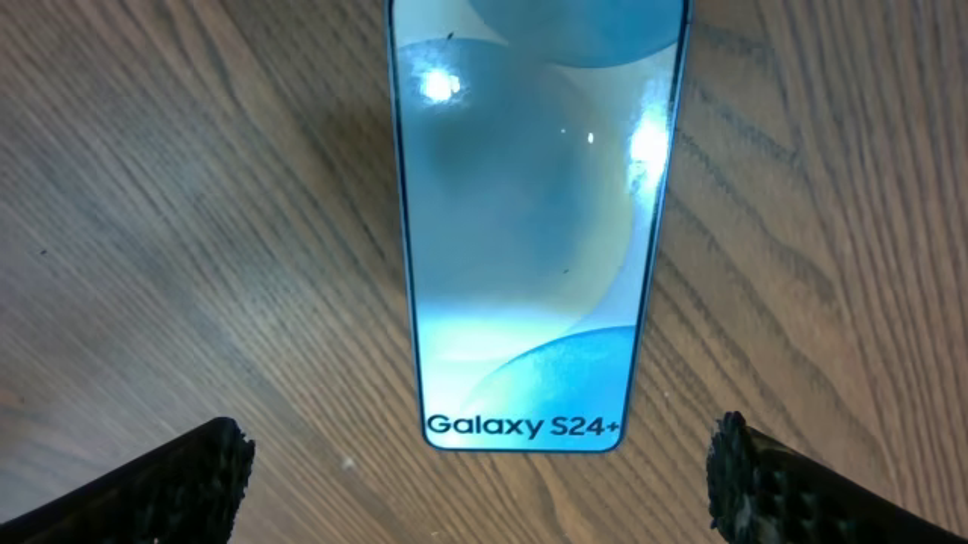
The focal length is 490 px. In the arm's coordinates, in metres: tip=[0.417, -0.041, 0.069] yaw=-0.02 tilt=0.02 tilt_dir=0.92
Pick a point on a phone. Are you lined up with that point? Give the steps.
Phone: pixel (539, 227)
Spot straight below the gripper: (480, 291)
Offset right in the picture ≈ 0.018 m
Offset up in the picture ≈ 0.022 m
Picture right, in the arm's axes = (cos(yaw), sin(yaw)) = (cos(-0.02), sin(-0.02)) = (1.000, -0.020)
Picture up, in the arm's axes = (-sin(yaw), cos(yaw)) = (0.020, 1.000)
Move = offset right · picture right + offset up · picture up = 0.018 · (1.000, -0.020) + 0.022 · (0.020, 1.000) = (0.018, 0.022) m
Target = tip + move = (0.417, -0.041) + (0.018, 0.022) = (0.435, -0.019) m
Length of the move = √(0.018² + 0.022²) = 0.028 m
Lined up (within 0.02 m)? 0.028 ≥ 0.02, so no
